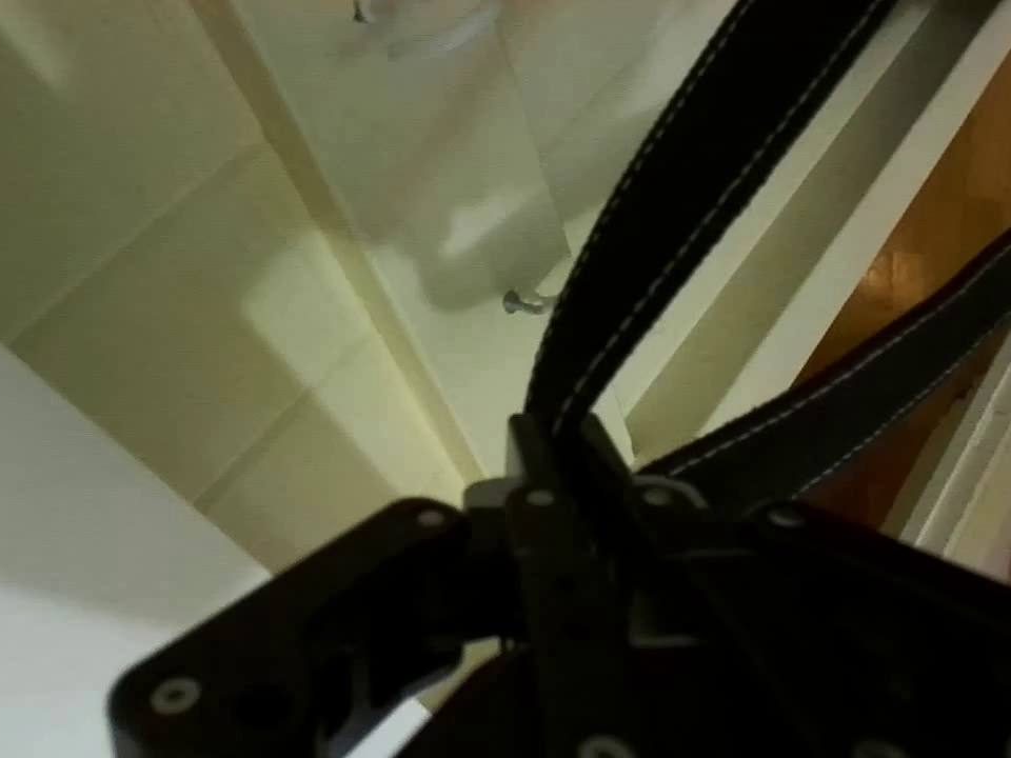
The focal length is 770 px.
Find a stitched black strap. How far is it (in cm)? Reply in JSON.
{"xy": [786, 43], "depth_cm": 13.3}
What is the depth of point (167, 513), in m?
0.17
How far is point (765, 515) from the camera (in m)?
0.12
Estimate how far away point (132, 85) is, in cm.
21.4
